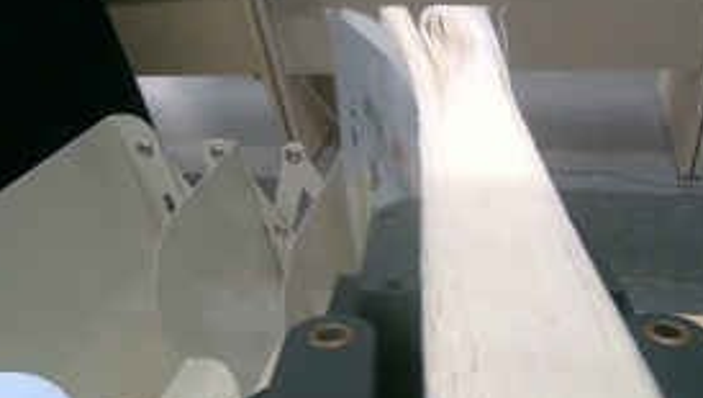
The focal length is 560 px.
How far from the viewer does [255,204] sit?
0.335 metres

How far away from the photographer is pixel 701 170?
4.839 feet

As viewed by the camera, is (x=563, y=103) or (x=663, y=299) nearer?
(x=663, y=299)

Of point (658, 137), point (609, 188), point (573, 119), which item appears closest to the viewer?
point (609, 188)

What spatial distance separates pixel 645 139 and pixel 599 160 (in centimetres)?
18.9

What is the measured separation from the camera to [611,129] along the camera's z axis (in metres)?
1.737

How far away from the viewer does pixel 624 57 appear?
1.337 m

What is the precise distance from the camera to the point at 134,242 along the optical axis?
1.167 ft

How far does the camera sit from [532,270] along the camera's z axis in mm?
77

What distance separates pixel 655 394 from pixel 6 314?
0.296m

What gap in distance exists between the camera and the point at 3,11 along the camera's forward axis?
131.1 cm

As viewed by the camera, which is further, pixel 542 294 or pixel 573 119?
pixel 573 119

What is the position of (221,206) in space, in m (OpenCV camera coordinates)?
(-0.067, 0.004, 0.304)

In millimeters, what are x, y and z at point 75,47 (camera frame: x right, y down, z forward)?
(-629, -349, 1372)

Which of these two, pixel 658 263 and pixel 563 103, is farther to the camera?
pixel 563 103

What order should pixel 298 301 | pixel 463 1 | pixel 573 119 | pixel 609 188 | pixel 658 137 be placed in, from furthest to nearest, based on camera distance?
pixel 573 119 > pixel 658 137 > pixel 609 188 > pixel 463 1 > pixel 298 301

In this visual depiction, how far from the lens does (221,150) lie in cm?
32.1

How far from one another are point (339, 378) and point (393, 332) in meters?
0.017

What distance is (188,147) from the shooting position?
82.30 inches

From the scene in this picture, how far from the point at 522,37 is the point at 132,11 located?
3.585ft

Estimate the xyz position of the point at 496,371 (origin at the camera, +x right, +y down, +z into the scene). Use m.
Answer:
(0.017, 0.020, 0.063)

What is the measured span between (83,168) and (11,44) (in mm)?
1247
